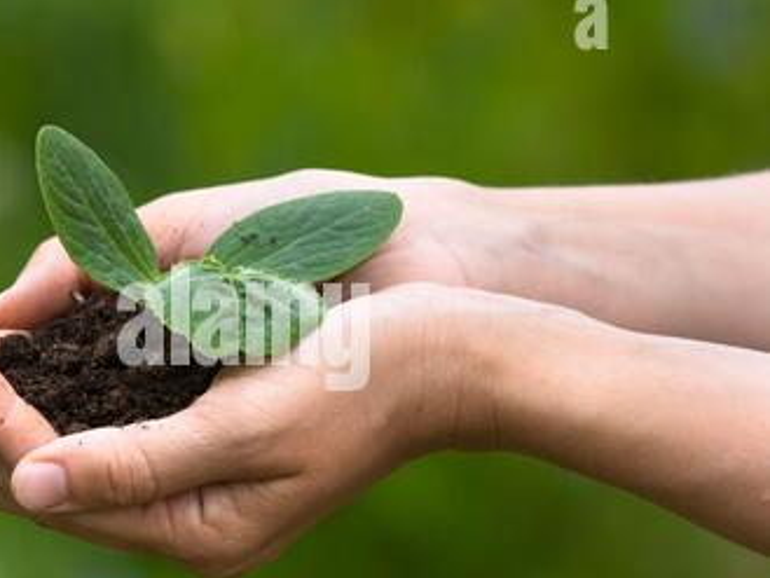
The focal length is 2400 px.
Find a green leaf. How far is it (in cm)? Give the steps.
Location: (312, 235)
Edge pixels: (209, 256), (399, 216)
Size in pixels = √((399 − 209)² + (256 − 216)²) = 194 px
Physical size ≈ 5.8 cm
Distance = focal length × physical size ÷ size in pixels = 2400 × 5.8 ÷ 194 = 71.8 cm
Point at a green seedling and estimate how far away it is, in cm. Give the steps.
Location: (228, 272)
Edge pixels: (50, 216), (359, 263)
Size in pixels = √((359 − 50)² + (263 − 216)²) = 313 px
Physical size ≈ 9.2 cm
Distance = focal length × physical size ÷ size in pixels = 2400 × 9.2 ÷ 313 = 70.5 cm
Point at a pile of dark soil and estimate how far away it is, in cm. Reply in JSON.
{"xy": [94, 370], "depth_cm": 69.7}
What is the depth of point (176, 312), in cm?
67.1
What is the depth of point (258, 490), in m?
0.664
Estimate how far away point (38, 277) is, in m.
0.746
